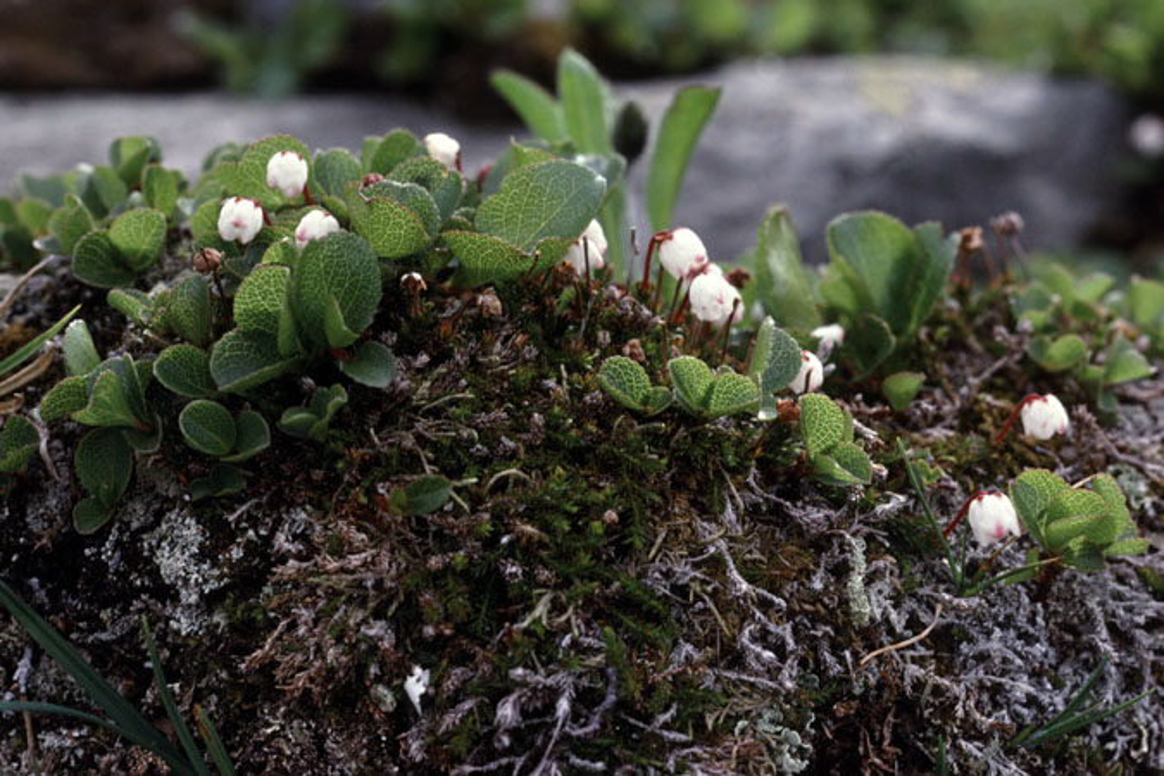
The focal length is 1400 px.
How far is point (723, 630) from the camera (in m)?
0.147
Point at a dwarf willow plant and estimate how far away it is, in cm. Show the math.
Position in the image: (275, 285)
Edge pixels: (0, 440), (590, 161)
Apparent size = √((590 − 0)² + (440 − 161)²) = 653 px
Actual size ≈ 7.3 cm
Depth = focal length × actual size / apparent size = 1400 × 7.3 / 653 = 15.7 cm
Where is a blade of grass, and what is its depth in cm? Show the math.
Position in the image: (930, 516)
Edge pixels: (899, 437), (961, 590)
Apparent size = √((961 − 899)² + (590 − 437)²) = 165 px
Actual size ≈ 1.8 cm
Depth = focal length × actual size / apparent size = 1400 × 1.8 / 165 = 15.3 cm
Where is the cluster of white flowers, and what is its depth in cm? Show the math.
Position in the image: (699, 276)
Edge pixels: (664, 231), (733, 321)
Apparent size = √((733 − 664)² + (321 − 231)²) = 113 px
Actual size ≈ 1.3 cm
Depth = focal length × actual size / apparent size = 1400 × 1.3 / 113 = 16.1 cm
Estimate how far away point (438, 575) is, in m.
0.146
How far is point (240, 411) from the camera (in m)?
0.154
